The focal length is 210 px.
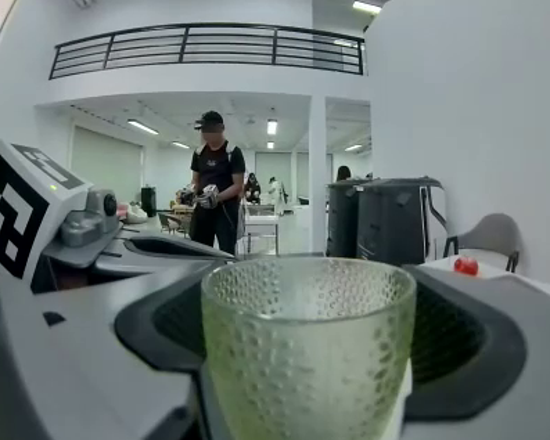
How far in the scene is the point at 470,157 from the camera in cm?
117.8

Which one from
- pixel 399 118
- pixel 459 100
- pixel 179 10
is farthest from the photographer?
pixel 179 10

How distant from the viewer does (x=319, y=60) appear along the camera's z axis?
2652mm

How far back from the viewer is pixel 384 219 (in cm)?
142.0

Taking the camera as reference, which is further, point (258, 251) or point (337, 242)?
point (258, 251)

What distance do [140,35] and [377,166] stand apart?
453.5 cm

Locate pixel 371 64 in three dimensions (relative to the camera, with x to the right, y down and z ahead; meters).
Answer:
(1.467, -2.360, 2.397)

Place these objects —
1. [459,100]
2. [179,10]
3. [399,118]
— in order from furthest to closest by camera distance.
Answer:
[179,10], [399,118], [459,100]

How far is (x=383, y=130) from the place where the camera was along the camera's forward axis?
7.926 ft

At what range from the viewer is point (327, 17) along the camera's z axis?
3381 millimetres

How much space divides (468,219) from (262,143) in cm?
621.0

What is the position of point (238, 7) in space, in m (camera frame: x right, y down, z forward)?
(-0.795, -3.568, 2.454)

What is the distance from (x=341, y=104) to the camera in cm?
291.6

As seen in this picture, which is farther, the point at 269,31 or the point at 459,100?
the point at 269,31

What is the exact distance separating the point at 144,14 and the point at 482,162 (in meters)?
5.35

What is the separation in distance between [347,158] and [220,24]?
6201 mm

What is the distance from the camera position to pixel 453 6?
2.582 ft

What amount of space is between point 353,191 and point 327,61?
2.29 m

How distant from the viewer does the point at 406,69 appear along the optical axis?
1690 mm

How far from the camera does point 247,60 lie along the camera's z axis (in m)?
2.66

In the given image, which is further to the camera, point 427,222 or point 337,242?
point 337,242

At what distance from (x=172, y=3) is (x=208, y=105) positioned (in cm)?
210.6

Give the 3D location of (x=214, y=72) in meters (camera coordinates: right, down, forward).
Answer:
(-0.964, -2.063, 2.517)
